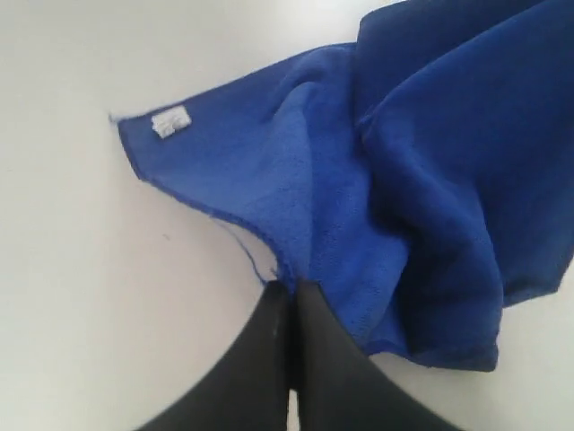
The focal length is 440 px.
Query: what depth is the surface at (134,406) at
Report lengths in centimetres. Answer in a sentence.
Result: The depth is 29.8 cm.
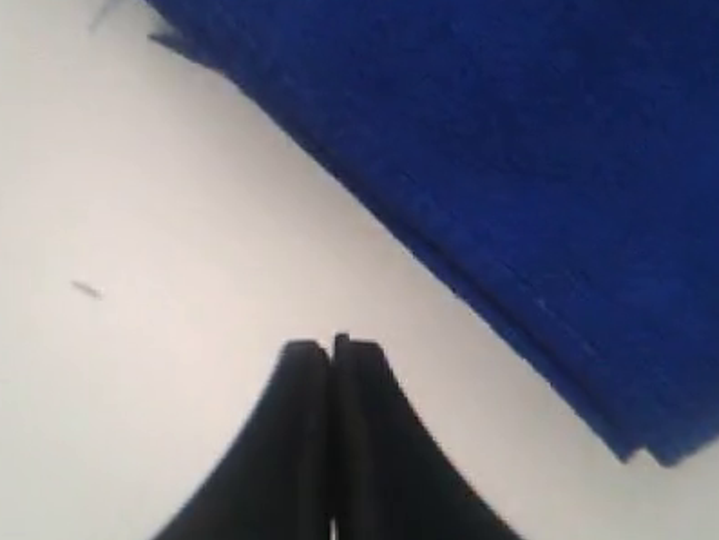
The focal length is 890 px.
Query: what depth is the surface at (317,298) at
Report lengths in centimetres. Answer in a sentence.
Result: The depth is 19.0 cm.
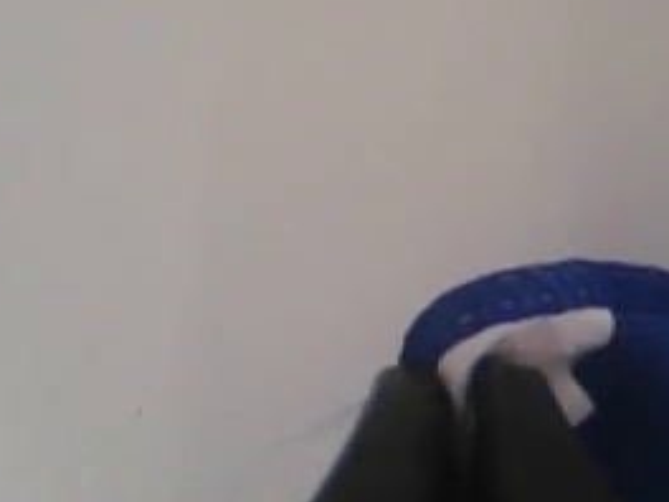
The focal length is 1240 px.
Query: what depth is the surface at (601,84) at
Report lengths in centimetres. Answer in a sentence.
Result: The depth is 23.6 cm.
